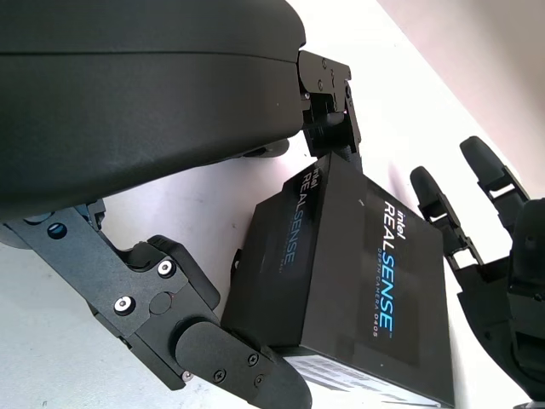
1. What is the depth value of pixel (x=57, y=100)?
Options: 46 mm | 24 mm
46 mm
2. How far away does pixel (x=83, y=118) sit from the point where this was shot?
Options: 48 mm | 23 mm
48 mm
3. Depth reading at pixel (x=70, y=117)?
Options: 22 mm | 46 mm
46 mm
4. how far apart pixel (x=70, y=117) and pixel (x=57, y=100)
3 mm.
5. What is the depth value of pixel (x=55, y=81)?
Options: 46 mm | 85 mm | 24 mm
46 mm
6. At what distance from the camera does pixel (x=60, y=82) appear?
Options: 46 mm | 92 mm
46 mm
7. What's the camera depth reading for pixel (x=63, y=131)?
Options: 216 mm | 46 mm | 100 mm
46 mm
